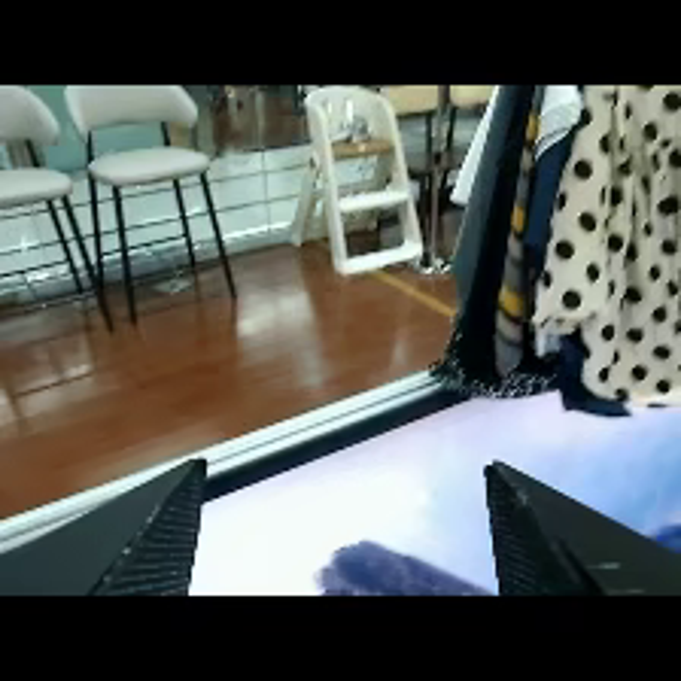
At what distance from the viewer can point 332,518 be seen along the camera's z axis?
0.997m

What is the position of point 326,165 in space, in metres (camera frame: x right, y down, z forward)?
(0.018, -0.854, 3.280)

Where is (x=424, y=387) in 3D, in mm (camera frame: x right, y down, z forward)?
(172, 54, 1245)

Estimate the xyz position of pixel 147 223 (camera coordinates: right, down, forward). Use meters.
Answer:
(-0.836, -0.632, 3.485)

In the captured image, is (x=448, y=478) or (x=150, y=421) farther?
(x=150, y=421)

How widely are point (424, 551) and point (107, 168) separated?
2244mm

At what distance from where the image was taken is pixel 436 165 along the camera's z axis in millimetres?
3414

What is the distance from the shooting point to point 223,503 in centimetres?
103.4

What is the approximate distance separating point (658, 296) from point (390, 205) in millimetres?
2420

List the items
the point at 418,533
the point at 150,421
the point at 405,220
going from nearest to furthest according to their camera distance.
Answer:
the point at 418,533 < the point at 150,421 < the point at 405,220

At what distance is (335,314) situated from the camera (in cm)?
295.8

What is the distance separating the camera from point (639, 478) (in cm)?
103.2

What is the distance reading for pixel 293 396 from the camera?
2.425m

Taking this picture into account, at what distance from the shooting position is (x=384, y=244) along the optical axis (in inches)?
140.16

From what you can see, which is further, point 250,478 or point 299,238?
point 299,238

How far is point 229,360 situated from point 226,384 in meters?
0.175

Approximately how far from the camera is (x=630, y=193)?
1002mm

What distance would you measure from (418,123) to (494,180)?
279.4 cm

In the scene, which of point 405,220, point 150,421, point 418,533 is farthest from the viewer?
point 405,220

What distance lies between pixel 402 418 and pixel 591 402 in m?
0.295

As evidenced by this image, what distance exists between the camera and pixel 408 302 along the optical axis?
302.9 centimetres

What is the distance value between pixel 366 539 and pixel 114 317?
7.527 feet

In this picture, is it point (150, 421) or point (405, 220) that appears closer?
point (150, 421)
